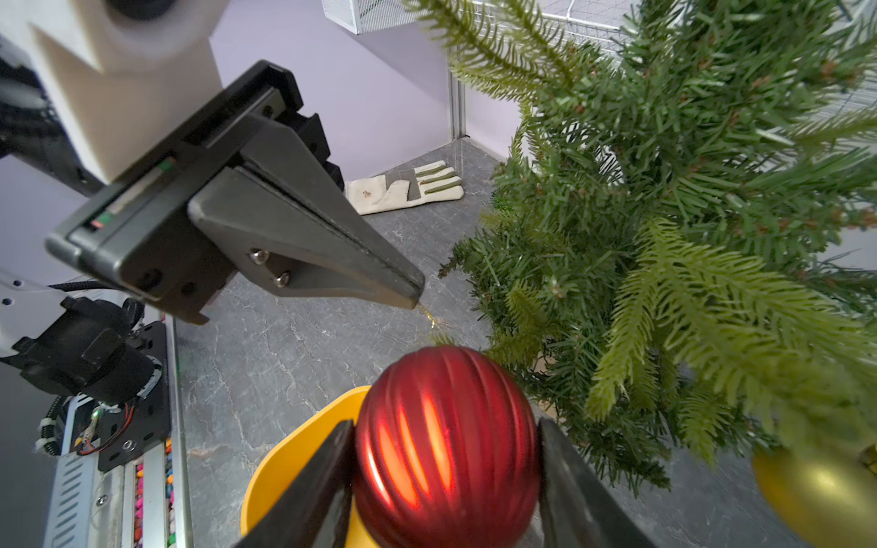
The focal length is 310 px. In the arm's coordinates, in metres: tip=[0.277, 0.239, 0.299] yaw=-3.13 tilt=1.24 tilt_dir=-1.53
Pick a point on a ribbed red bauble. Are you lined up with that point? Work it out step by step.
Ribbed red bauble: pixel (446, 482)
Where the gripper would land if lowered straight down: (442, 441)
Offset right in the image ≈ 0.003 m
Offset up in the image ≈ -0.014 m
Image right, in the arm's axes = (cos(yaw), sin(yaw)) = (cos(-3.13), sin(-3.13)) = (-1.000, -0.012)
Image up, in the arm's axes = (-sin(yaw), cos(yaw)) = (0.012, -1.000)
Move = offset right × image right + offset up × image up = 0.003 × (-1.000, -0.012) + (-0.014) × (0.012, -1.000) = (-0.003, 0.014) m
New position = tip + move = (0.277, 0.239) + (-0.003, 0.014) = (0.274, 0.253) m
Length of the move = √((-0.003)² + 0.014²) = 0.014 m
Lined up (within 0.02 m)? 0.014 < 0.02, so yes
